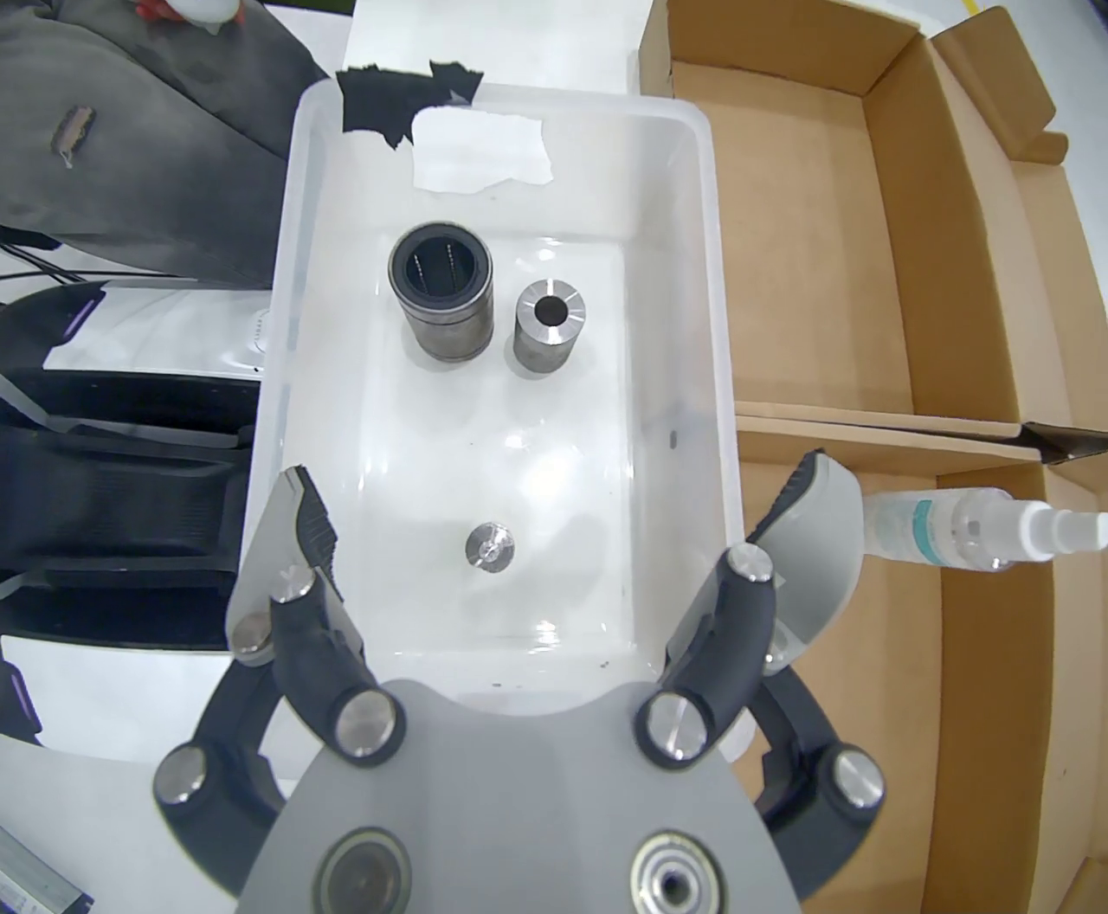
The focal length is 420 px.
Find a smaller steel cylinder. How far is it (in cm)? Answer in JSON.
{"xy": [548, 309], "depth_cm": 23.2}
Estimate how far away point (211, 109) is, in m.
0.431
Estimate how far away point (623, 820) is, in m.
0.049
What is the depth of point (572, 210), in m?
0.263
